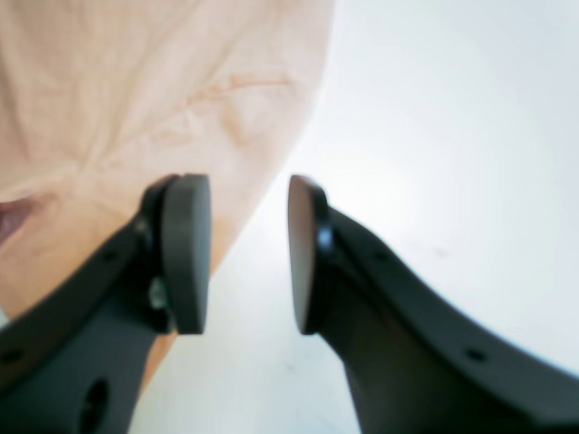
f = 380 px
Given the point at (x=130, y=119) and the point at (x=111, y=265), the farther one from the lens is the point at (x=130, y=119).
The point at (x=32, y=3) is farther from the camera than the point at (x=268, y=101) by 69 mm.
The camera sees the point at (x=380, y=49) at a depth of 211 mm.
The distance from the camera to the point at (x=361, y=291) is 76 mm.
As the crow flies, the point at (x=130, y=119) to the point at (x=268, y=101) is 93 mm.
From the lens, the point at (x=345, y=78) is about 211 mm away.
